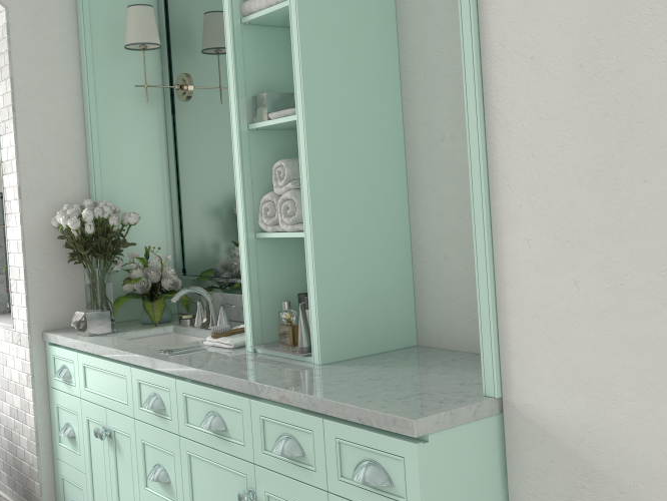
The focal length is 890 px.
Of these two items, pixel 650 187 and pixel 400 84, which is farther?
pixel 400 84

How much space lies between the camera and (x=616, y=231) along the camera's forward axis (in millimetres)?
2048

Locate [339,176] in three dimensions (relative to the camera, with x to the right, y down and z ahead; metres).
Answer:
(0.02, -0.26, 3.09)

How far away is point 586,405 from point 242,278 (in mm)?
1608

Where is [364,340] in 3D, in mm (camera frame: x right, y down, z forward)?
(109, 316, 3154)

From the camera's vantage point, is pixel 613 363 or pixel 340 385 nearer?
pixel 613 363

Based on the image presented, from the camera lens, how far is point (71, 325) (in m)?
4.27

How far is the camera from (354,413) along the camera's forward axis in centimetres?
242

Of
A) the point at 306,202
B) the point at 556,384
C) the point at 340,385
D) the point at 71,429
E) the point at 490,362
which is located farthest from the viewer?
the point at 71,429

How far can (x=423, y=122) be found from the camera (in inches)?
125

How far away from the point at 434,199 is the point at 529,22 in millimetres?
1047

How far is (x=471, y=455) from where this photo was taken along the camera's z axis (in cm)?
234

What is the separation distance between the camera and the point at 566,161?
2145 mm

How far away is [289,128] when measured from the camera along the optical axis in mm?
3471

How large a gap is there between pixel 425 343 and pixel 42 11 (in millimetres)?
2659

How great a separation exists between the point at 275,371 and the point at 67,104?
226cm

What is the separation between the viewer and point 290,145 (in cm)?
350

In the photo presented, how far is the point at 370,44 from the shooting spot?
3.16 m

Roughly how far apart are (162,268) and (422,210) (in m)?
1.75

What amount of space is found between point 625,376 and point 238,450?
1394 mm

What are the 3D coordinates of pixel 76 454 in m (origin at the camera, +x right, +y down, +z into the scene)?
(-1.20, 0.95, 4.24)

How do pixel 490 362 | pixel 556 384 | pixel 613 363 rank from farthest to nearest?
pixel 490 362 > pixel 556 384 > pixel 613 363

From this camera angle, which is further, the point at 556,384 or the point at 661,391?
the point at 556,384
